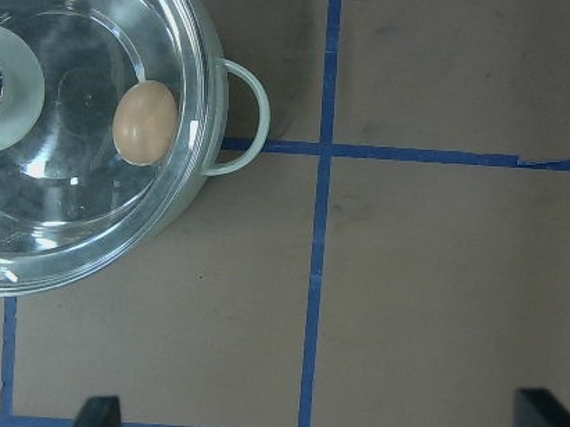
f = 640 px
Operator: Find the depth of the point at (253, 384). Use centimeters.
Robot: 53.2
Operator: Tell which is farther away: the point at (440, 311) or the point at (562, 409).
Robot: point at (440, 311)
Operator: Work out how far the point at (235, 155) is from the camera's viewpoint. Use centimeters.
Robot: 50.5
Operator: Report the depth value at the point at (308, 51). Use centimeters.
Robot: 49.5
Operator: What's the depth to the point at (71, 75), in centimeters?
Robot: 45.6
Operator: Is the point at (475, 178) less than 100 cm out from the lens? (Y/N)
Robot: Y
